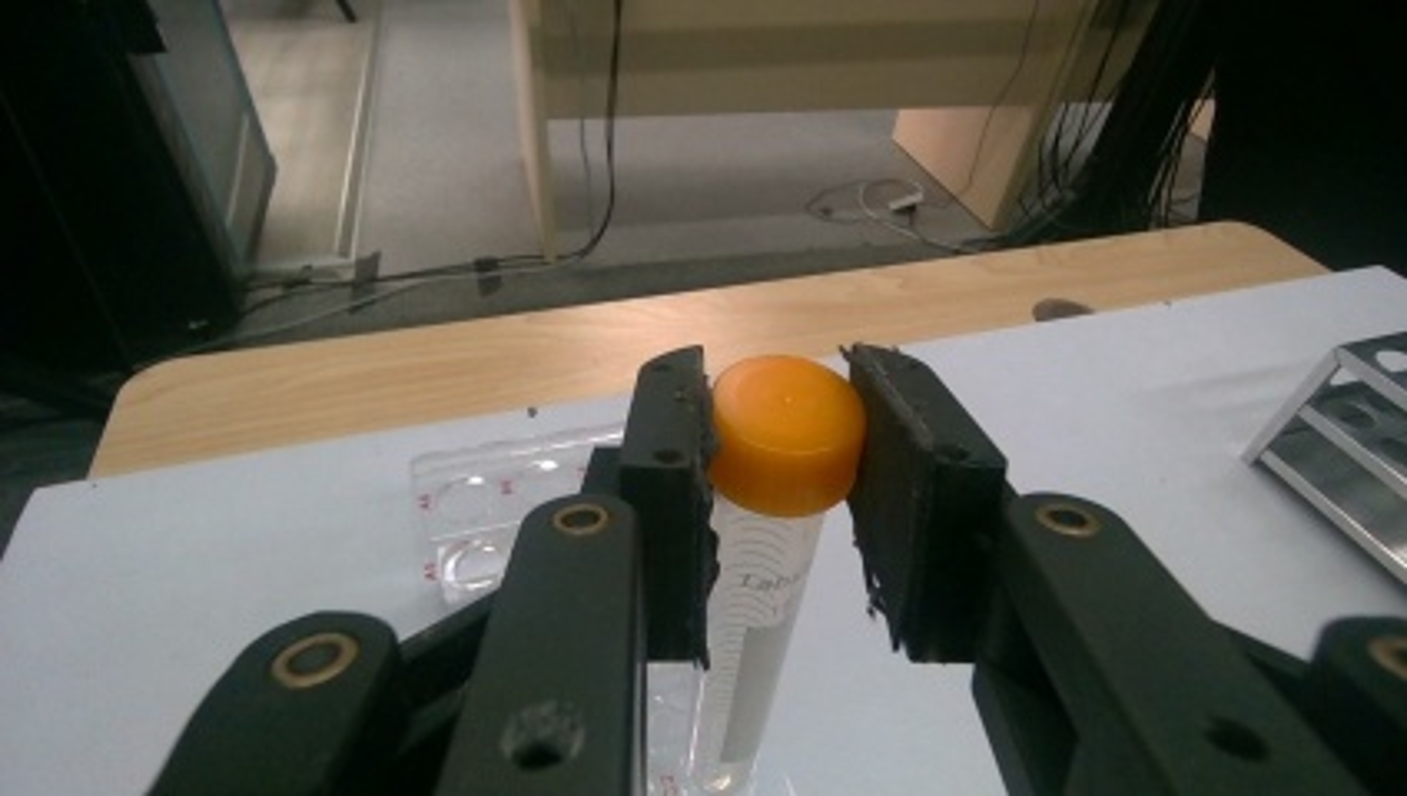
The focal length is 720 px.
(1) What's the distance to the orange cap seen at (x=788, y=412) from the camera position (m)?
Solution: That's 0.096m.
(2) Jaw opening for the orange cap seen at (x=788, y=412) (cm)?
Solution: Best guess: 1.9cm.
